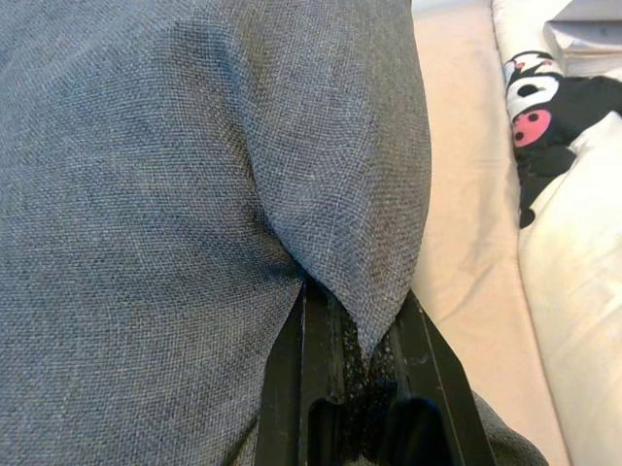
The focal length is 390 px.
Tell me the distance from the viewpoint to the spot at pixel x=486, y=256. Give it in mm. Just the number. 338
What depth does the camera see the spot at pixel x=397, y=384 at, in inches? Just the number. 2.5
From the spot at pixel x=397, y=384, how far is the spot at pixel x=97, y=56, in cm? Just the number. 9.2
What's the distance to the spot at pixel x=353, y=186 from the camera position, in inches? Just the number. 2.9
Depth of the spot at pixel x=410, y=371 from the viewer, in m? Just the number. 0.066
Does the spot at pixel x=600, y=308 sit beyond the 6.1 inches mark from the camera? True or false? true
